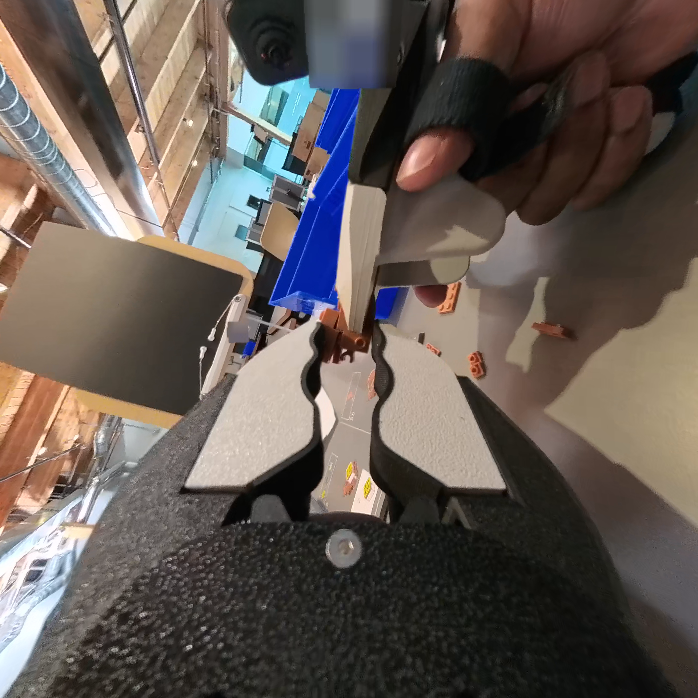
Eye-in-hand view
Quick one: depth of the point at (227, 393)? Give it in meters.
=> About 0.086 m
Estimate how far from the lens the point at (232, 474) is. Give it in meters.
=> About 0.064 m
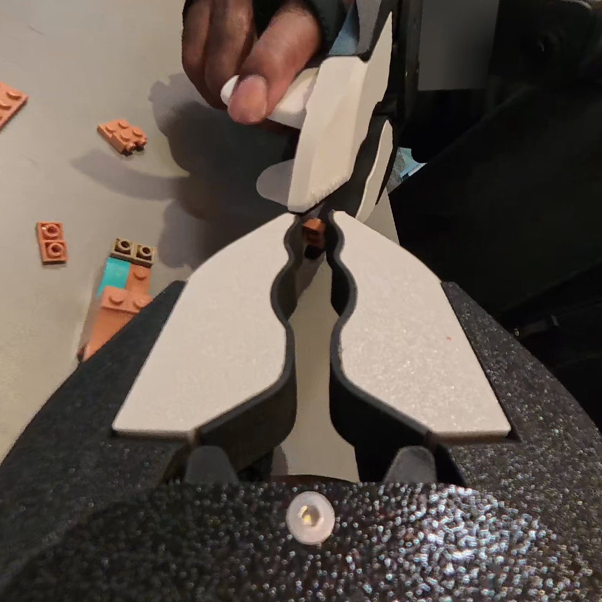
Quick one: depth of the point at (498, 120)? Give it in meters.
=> About 0.297 m
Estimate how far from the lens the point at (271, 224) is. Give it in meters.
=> About 0.115 m
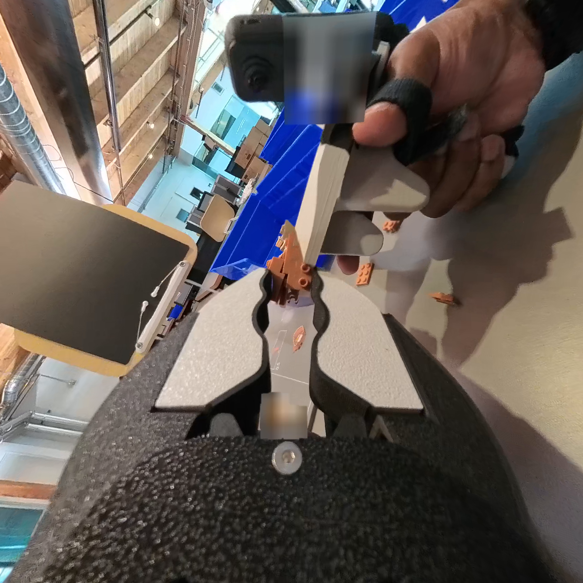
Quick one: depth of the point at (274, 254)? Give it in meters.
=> About 0.546 m
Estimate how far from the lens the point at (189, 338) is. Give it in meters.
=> About 0.082 m
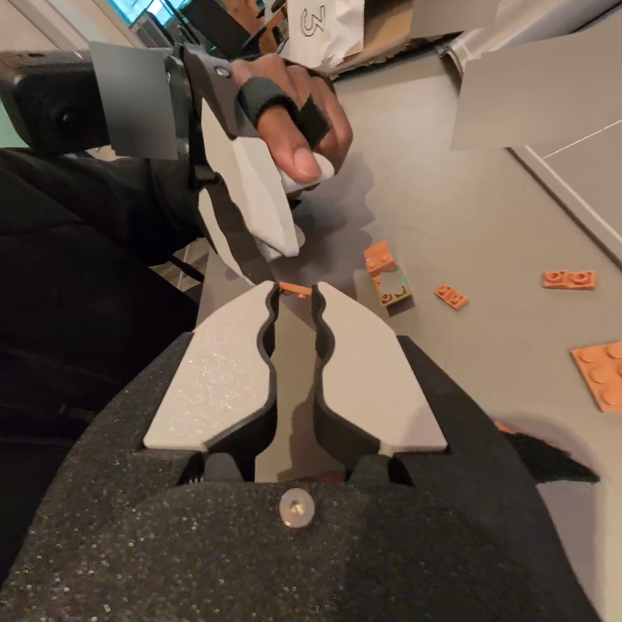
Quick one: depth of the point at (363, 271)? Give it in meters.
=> About 0.209 m
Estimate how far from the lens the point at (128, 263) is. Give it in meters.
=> About 0.326 m
